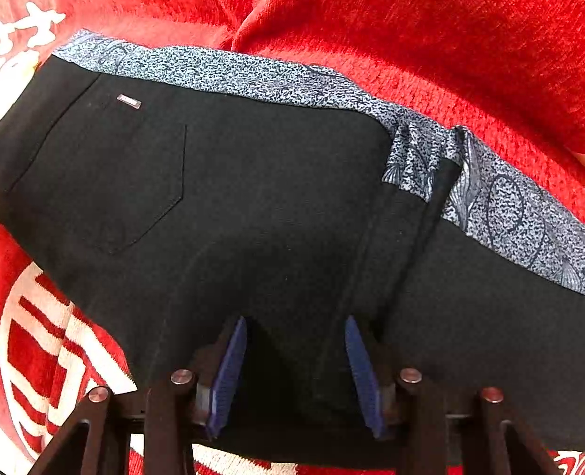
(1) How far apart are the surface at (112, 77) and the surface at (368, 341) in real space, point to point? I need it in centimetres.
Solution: 26.7 centimetres.
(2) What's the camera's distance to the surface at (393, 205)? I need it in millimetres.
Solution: 130 millimetres.
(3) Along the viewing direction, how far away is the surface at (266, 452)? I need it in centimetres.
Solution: 10.2 centimetres.
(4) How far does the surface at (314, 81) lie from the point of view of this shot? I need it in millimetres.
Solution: 162 millimetres.
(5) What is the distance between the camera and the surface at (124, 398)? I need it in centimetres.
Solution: 6.7 centimetres.
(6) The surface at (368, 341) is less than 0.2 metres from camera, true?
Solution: Yes.
